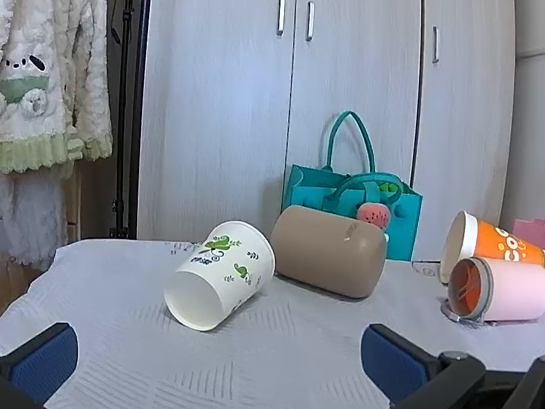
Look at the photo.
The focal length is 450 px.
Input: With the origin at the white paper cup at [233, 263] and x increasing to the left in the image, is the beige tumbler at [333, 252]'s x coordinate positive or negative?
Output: Negative.
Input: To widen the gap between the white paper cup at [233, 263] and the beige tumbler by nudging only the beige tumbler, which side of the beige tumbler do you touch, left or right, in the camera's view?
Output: Left.
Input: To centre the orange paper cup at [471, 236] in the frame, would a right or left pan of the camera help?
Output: Right.
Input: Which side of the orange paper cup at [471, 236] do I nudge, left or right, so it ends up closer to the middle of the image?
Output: Right.
